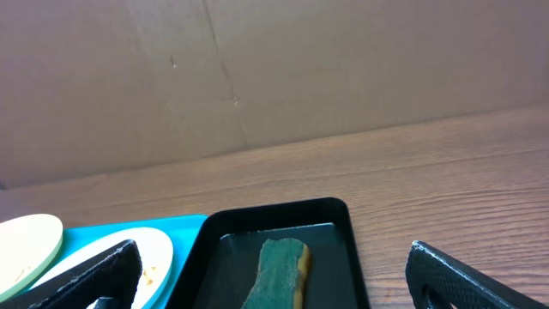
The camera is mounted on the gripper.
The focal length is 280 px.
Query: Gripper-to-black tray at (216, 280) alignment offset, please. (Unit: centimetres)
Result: Left: 6.5 centimeters and down: 19.5 centimeters
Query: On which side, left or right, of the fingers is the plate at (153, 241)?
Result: Left
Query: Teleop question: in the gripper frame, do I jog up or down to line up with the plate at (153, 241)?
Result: Down
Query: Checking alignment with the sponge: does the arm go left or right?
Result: Right
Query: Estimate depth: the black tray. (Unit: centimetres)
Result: 32.0 centimeters
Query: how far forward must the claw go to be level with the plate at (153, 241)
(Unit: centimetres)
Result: 22.9 centimeters
